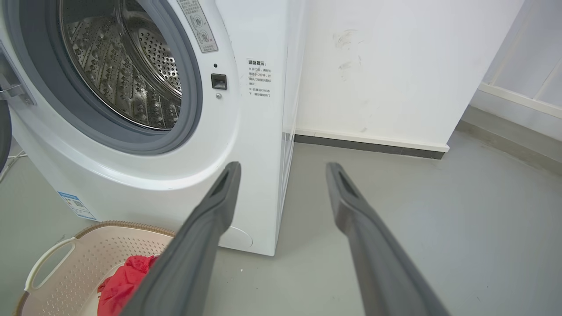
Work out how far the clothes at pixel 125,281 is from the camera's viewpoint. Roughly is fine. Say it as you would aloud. four hundred sixty-six millimetres
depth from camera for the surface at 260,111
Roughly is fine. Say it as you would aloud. three hundred nineteen millimetres
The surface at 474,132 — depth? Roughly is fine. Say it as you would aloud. one thousand one hundred thirty-six millimetres
